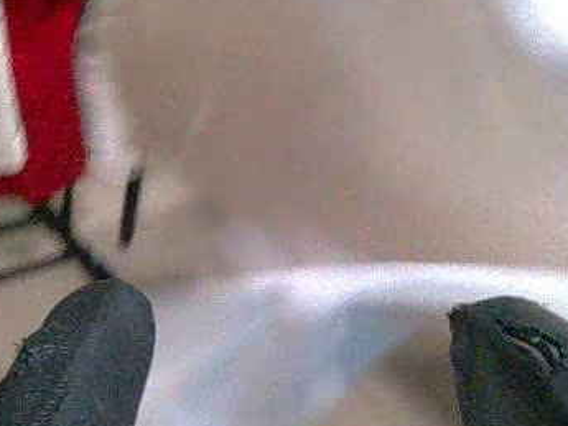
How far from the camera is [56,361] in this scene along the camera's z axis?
70 millimetres

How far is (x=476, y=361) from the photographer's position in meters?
0.09

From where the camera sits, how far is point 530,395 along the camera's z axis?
7.4 cm

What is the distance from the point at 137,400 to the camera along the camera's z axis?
0.08 meters

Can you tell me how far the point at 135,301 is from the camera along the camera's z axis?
0.10m

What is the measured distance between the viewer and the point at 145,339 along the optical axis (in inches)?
3.62
